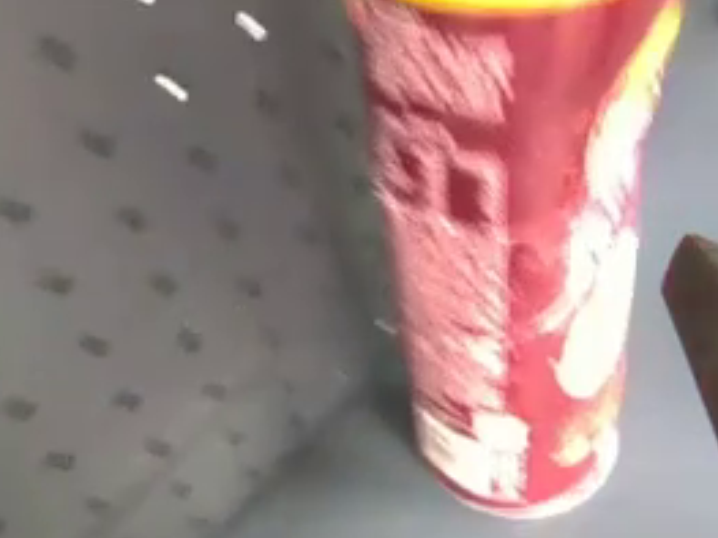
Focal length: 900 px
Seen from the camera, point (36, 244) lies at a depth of 190 millimeters.
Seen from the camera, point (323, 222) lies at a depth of 273 millimeters.
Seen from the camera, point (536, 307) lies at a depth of 226 millimeters.
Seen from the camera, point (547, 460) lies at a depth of 277 millimeters.
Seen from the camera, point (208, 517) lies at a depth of 293 millimeters.
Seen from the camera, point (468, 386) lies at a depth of 255 millimeters.
